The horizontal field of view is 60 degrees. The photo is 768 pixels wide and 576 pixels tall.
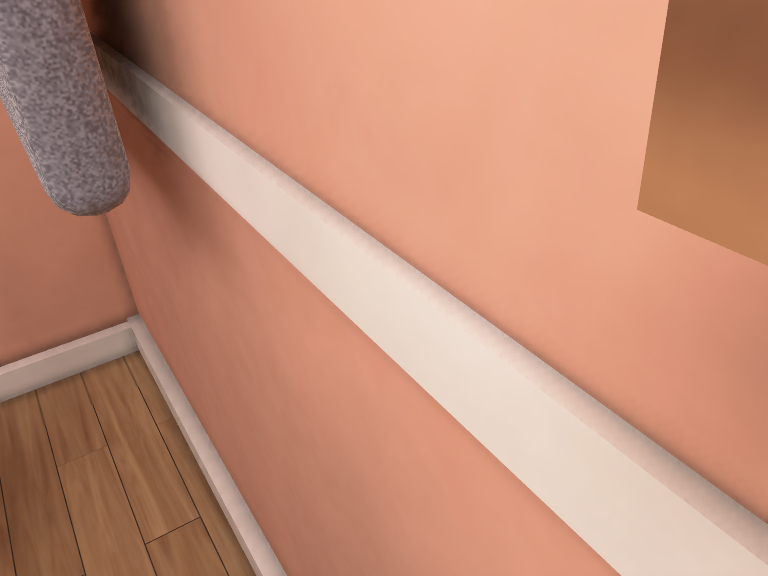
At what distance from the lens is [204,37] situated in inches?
23.48

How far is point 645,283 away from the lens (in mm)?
249

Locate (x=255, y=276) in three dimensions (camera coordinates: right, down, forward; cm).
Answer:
(-14.1, -1.3, 73.0)

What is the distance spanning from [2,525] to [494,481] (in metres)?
1.575

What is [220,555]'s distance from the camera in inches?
57.45

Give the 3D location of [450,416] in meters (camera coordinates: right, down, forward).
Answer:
(0.043, 0.083, 0.431)

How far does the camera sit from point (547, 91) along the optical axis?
25.8 cm

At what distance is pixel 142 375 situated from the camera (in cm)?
200.3

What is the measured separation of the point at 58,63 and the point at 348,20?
384mm

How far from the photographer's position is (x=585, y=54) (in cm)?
23.6

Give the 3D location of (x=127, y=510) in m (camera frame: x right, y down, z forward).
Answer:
(-0.610, 0.529, 1.581)

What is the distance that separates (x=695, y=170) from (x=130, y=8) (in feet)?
2.832

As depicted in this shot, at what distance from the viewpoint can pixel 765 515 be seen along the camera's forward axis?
0.780ft

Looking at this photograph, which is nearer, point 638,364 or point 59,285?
point 638,364

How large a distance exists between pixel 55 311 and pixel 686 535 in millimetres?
2038

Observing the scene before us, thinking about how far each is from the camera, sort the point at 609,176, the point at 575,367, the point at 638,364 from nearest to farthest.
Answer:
the point at 609,176 < the point at 638,364 < the point at 575,367

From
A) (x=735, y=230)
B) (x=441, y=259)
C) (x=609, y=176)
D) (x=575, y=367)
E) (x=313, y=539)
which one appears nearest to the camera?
(x=735, y=230)

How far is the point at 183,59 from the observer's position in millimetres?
679

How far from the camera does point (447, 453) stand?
455 millimetres

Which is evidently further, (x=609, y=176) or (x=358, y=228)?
(x=358, y=228)

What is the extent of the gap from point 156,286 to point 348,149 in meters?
1.189

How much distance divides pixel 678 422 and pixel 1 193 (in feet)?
6.238

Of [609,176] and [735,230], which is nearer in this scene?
[735,230]
